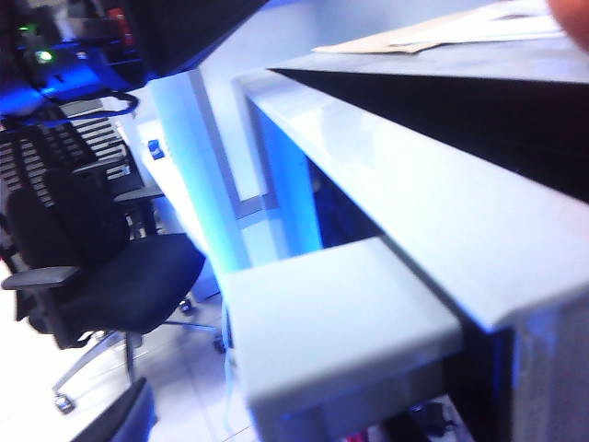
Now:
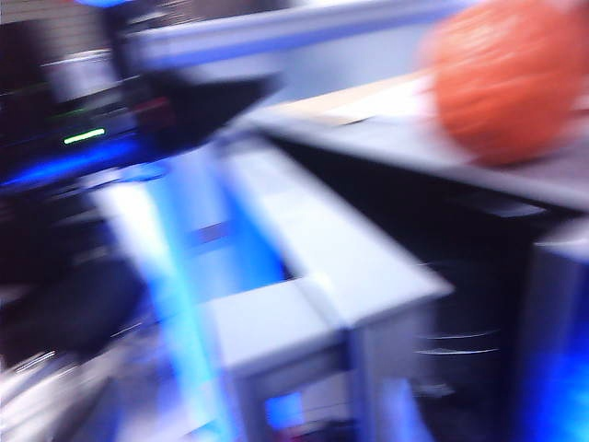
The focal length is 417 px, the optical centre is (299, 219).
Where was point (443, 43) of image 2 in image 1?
out of view
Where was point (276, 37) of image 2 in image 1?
out of view
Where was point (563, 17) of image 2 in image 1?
out of view
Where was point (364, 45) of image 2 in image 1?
out of view
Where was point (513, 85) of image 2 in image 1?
out of view
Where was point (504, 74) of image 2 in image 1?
out of view
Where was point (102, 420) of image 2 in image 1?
on the gripper
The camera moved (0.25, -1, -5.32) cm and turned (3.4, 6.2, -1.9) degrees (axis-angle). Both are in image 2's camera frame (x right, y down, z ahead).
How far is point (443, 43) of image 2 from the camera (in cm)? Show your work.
Match in image 1: out of view, so can't triangulate
Depth by eye ≈ 18.9 cm
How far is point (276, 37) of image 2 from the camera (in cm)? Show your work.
Match in image 1: out of view, so can't triangulate
Depth by eye ≈ 62.0 cm
